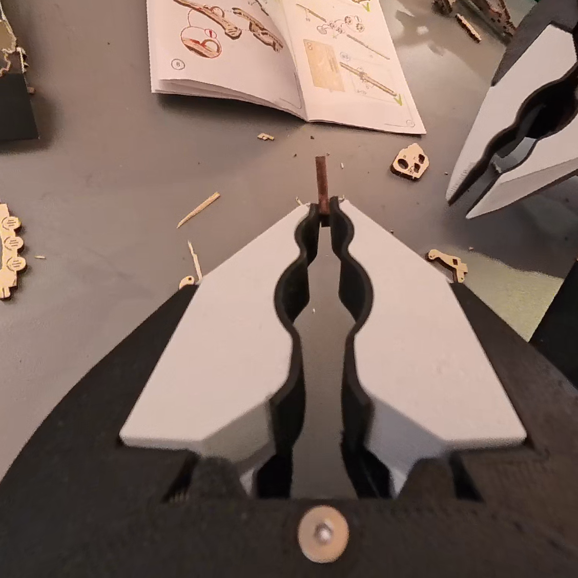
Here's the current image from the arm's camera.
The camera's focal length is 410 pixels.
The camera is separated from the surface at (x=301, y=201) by 22 cm.
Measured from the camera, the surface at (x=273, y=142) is 22 cm away.
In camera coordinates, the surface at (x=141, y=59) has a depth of 21 cm.
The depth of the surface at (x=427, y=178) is 26 cm.
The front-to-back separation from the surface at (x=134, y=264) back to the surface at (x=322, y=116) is 6 cm.
